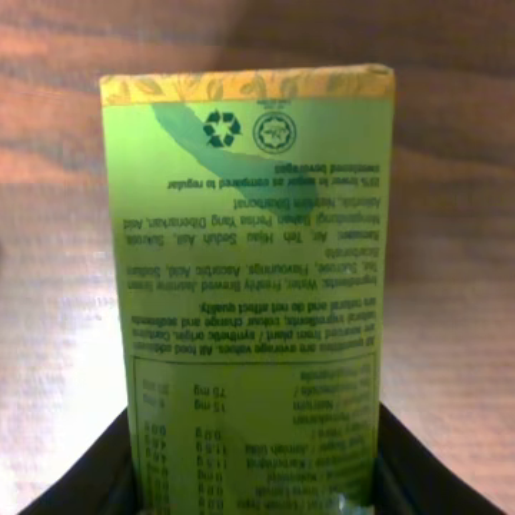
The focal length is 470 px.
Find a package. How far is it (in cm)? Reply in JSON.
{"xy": [248, 150], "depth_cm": 5.9}
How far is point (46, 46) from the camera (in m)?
0.12
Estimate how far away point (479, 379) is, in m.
0.12
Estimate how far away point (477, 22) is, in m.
0.11
